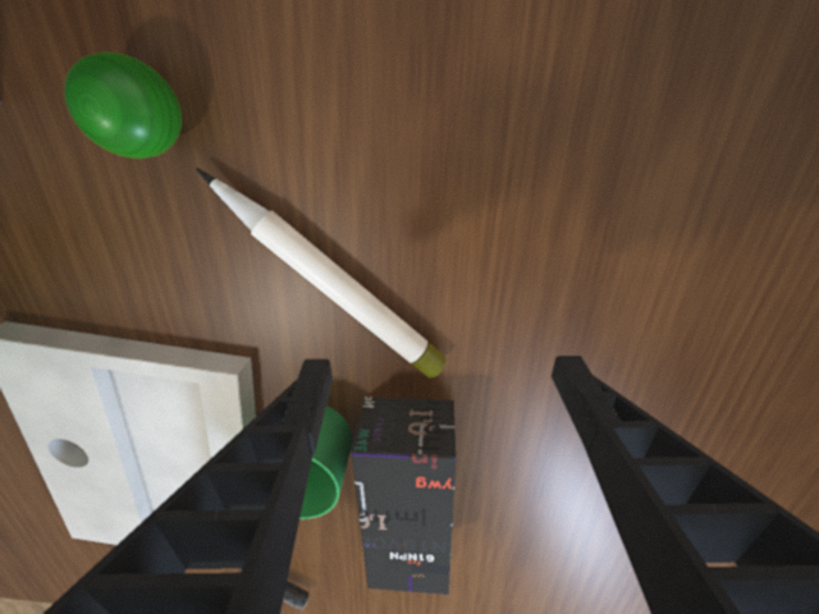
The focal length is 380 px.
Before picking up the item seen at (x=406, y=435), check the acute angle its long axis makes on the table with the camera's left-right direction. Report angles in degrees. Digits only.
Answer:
89
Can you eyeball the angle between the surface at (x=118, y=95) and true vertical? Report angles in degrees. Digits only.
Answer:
55
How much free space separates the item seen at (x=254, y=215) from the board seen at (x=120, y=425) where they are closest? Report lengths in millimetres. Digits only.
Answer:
61
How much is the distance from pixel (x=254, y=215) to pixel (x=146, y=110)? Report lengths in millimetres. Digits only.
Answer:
44
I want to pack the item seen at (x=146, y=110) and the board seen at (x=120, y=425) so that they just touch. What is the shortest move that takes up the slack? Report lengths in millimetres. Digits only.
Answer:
94
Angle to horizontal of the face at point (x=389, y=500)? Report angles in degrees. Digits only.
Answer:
0
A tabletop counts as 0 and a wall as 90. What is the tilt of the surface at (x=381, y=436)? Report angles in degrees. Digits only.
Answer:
90
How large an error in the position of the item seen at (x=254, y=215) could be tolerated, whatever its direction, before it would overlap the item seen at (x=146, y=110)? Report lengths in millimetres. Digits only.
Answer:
10
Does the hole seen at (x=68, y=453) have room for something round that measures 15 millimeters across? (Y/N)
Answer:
Y
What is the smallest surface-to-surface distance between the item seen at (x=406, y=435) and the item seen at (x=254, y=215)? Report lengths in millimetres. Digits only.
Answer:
20
